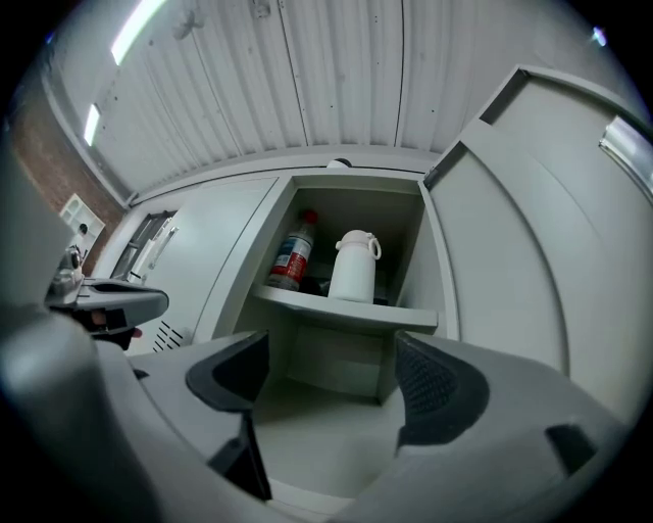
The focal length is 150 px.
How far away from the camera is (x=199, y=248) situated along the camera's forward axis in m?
0.214

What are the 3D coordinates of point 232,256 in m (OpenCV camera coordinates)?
(-0.132, -0.002, 0.194)

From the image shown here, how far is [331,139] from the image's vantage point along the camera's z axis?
3.578ft

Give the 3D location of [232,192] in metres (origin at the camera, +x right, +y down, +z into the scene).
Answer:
(-0.206, -0.142, 0.288)

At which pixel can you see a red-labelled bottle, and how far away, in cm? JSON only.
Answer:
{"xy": [292, 250], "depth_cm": 30.7}

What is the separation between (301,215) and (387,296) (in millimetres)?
368

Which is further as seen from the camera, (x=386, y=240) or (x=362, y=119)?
(x=362, y=119)

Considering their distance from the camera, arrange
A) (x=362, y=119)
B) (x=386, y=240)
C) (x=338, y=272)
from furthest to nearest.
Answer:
(x=362, y=119), (x=386, y=240), (x=338, y=272)

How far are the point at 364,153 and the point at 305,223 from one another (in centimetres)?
99.1

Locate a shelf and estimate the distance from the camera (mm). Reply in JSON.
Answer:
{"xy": [347, 308], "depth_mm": 194}

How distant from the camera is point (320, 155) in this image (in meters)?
1.056

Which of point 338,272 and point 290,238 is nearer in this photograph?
point 338,272

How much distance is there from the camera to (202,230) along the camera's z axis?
23.9 cm

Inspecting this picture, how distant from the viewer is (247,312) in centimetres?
22.3

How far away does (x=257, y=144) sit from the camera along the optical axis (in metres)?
1.198

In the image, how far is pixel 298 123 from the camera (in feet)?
3.283

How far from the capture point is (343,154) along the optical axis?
3.350 feet

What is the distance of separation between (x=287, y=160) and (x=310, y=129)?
0.327 m

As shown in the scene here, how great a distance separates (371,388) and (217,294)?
0.462 meters
